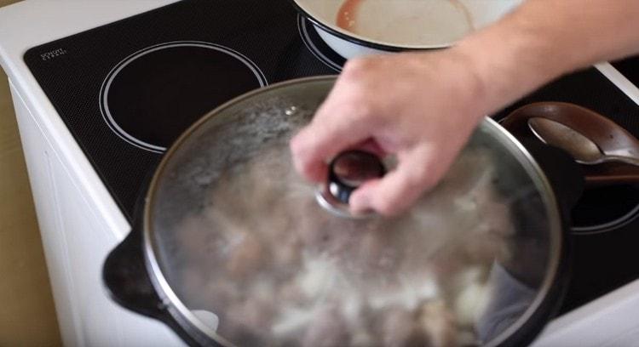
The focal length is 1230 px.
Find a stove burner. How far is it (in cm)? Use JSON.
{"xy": [171, 90], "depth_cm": 110.1}
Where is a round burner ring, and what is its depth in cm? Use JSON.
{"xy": [144, 95], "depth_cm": 109.4}
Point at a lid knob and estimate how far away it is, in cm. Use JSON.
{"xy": [348, 179], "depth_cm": 81.0}
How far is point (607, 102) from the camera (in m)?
1.125
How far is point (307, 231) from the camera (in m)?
0.851
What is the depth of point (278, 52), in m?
1.150
